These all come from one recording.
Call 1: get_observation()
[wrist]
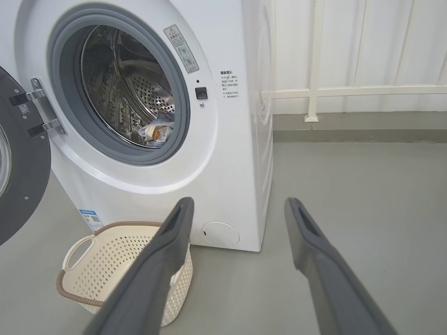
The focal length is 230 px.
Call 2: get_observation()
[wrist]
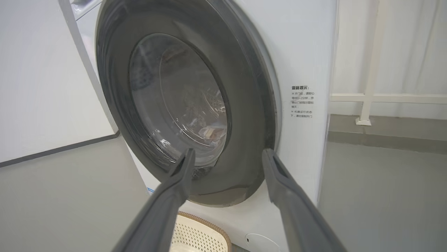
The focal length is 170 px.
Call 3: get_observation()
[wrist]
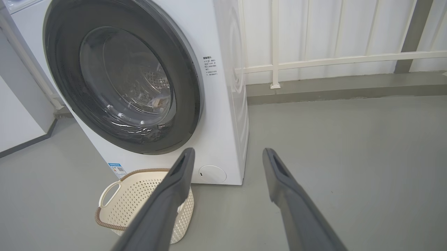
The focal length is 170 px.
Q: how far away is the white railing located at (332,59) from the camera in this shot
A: 41.9 inches
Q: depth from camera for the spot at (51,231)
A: 24.4 inches
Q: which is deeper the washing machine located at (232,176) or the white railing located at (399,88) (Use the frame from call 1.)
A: The white railing
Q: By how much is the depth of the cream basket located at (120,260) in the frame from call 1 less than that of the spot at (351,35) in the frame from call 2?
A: 4.7 inches
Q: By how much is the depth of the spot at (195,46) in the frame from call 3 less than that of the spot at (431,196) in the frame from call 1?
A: 12.8 inches
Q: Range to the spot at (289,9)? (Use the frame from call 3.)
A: 38.4 inches
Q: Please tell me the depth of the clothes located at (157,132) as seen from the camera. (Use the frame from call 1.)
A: 23.5 inches
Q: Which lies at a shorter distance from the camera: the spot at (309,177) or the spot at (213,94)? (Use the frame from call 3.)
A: The spot at (213,94)
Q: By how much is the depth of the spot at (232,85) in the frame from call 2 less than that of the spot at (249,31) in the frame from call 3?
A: 32.7 inches
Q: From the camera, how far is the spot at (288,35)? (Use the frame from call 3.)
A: 41.5 inches
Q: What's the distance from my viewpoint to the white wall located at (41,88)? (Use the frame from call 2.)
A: 47.6 inches
